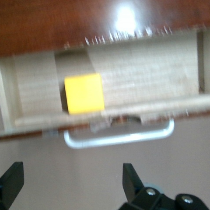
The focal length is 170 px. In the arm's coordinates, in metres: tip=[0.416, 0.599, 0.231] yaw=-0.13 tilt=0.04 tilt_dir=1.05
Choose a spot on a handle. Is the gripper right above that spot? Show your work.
Handle: pixel (120, 138)
Going straight down, the gripper lands at: (77, 140)
Error right in the picture: about 0.065 m
Error up in the picture: about 0.002 m
Picture right, in the arm's axes = (cos(yaw), sin(yaw)) = (cos(-0.13), sin(-0.13)) = (0.992, -0.130)
Picture up, in the arm's axes = (-sin(yaw), cos(yaw)) = (0.130, 0.992)
Move = error right * picture right + error up * picture up = 0.065 * (0.992, -0.130) + 0.002 * (0.130, 0.992) = (0.065, -0.006) m
Target = tip + move = (0.416, 0.599) + (0.065, -0.006) = (0.481, 0.593) m
Length of the move = sqrt(0.065^2 + (-0.006)^2) = 0.065 m
Lined up (within 0.02 m)? 0.065 >= 0.02, so no
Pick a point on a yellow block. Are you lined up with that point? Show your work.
Yellow block: pixel (84, 93)
Going straight down, the gripper lands at: (77, 140)
Error right in the picture: about 0.011 m
Error up in the picture: about 0.071 m
Picture right, in the arm's axes = (cos(yaw), sin(yaw)) = (cos(-0.13), sin(-0.13)) = (0.992, -0.130)
Picture up, in the arm's axes = (-sin(yaw), cos(yaw)) = (0.130, 0.992)
Move = error right * picture right + error up * picture up = 0.011 * (0.992, -0.130) + 0.071 * (0.130, 0.992) = (0.020, 0.069) m
Target = tip + move = (0.416, 0.599) + (0.020, 0.069) = (0.436, 0.668) m
Length of the move = sqrt(0.020^2 + 0.069^2) = 0.072 m
Lined up (within 0.02 m)? 0.072 >= 0.02, so no
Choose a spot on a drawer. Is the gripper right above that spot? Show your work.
Drawer: pixel (150, 70)
Going straight down, the gripper lands at: (77, 140)
Error right in the picture: about 0.118 m
Error up in the picture: about 0.106 m
Picture right, in the arm's axes = (cos(yaw), sin(yaw)) = (cos(-0.13), sin(-0.13)) = (0.992, -0.130)
Picture up, in the arm's axes = (-sin(yaw), cos(yaw)) = (0.130, 0.992)
Move = error right * picture right + error up * picture up = 0.118 * (0.992, -0.130) + 0.106 * (0.130, 0.992) = (0.131, 0.090) m
Target = tip + move = (0.416, 0.599) + (0.131, 0.090) = (0.547, 0.689) m
Length of the move = sqrt(0.131^2 + 0.090^2) = 0.159 m
Lined up (within 0.02 m)? 0.159 >= 0.02, so no
